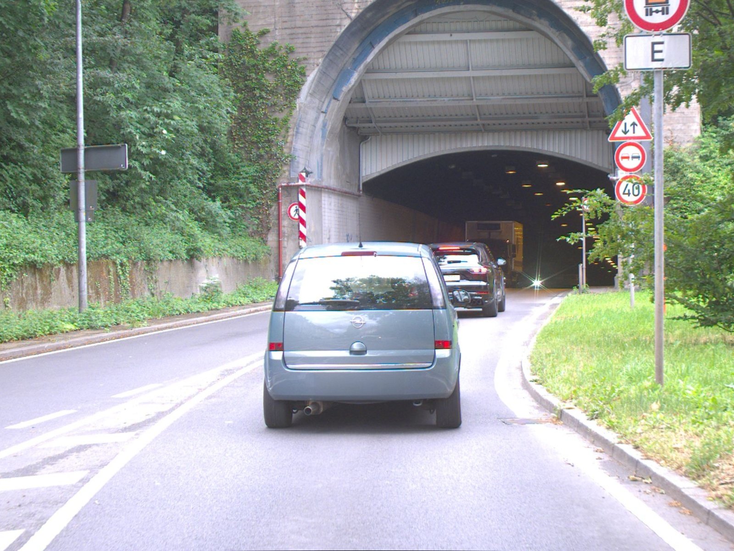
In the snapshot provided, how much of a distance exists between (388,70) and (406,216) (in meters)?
13.6

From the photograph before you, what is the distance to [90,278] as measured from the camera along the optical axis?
32.3m

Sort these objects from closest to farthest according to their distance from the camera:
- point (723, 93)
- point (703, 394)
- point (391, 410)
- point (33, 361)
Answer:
point (391, 410)
point (703, 394)
point (723, 93)
point (33, 361)

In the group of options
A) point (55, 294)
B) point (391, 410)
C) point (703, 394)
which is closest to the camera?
point (391, 410)

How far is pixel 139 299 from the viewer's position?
34.9m

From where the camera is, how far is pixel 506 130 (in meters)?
59.3

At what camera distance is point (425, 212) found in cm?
7390

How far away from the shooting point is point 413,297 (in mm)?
12687

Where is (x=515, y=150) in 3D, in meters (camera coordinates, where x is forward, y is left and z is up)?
(62.29, -5.90, 4.91)

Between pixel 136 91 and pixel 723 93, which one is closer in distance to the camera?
pixel 723 93

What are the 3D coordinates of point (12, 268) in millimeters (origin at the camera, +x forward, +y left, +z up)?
(28102, 6350, 127)

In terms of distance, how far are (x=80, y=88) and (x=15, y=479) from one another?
2209cm

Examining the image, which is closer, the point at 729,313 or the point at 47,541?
the point at 47,541

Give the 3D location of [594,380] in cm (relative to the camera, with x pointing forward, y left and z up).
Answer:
(1552, -224, -103)

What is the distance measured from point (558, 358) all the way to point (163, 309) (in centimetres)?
1618

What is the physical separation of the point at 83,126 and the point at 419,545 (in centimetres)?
2891

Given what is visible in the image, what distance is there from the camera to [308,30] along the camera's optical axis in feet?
169

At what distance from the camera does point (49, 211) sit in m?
32.9

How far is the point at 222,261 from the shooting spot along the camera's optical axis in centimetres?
4317

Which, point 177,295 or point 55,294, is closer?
point 55,294

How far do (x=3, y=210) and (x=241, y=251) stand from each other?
16291 millimetres

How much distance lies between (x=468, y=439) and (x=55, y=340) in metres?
13.9

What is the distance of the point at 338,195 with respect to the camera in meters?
54.4
